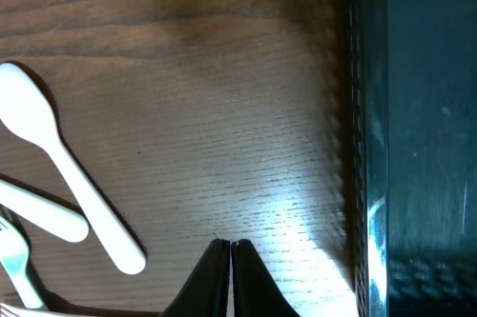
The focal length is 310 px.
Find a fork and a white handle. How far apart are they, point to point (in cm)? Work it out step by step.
Fork: pixel (4, 236), depth ≈ 21.8 cm
White handle: pixel (122, 248), depth ≈ 21.5 cm
Offset across the image ≈ 8.6 cm
Depth offset = 21.8 - 21.5 = 0.3 cm
Straight-line distance = √(offset across the image² + depth offset²) = √(8.6² + 0.3²) = 8.6 cm
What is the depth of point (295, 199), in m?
0.198
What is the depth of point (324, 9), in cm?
16.6
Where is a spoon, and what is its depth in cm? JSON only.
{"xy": [23, 106], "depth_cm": 18.9}
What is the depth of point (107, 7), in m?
0.176
